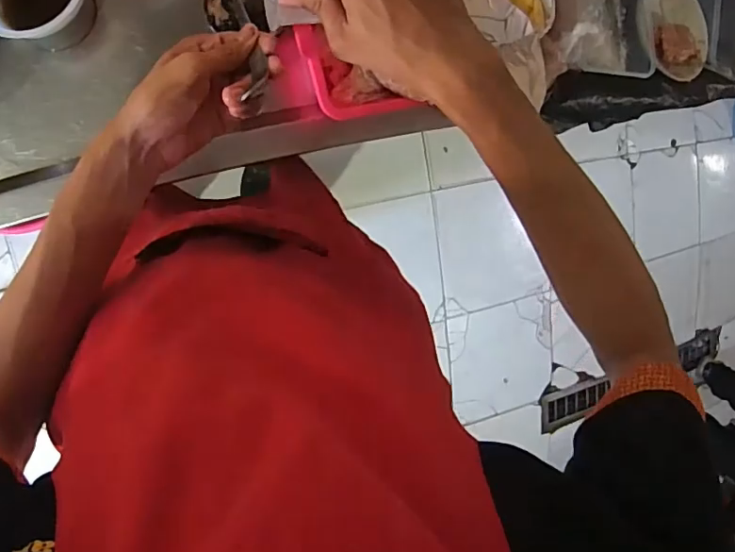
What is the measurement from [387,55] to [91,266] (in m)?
0.255

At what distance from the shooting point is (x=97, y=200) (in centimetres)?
37.6

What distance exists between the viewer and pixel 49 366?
1.264 ft

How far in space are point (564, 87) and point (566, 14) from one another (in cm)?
12.5

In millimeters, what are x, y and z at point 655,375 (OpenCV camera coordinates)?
(205, 66, 369)

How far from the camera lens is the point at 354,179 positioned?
1.700 meters

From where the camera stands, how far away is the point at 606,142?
6.082ft

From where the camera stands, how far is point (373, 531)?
19.8 centimetres

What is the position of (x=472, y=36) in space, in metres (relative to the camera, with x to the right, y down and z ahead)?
(0.072, -0.151, 0.347)

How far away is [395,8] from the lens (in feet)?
1.094

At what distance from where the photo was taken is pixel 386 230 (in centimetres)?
176.8

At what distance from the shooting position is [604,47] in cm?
79.9

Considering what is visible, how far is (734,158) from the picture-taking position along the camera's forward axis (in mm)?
2143

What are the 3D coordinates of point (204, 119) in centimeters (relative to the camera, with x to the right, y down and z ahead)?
(-11.8, -11.8, 41.2)
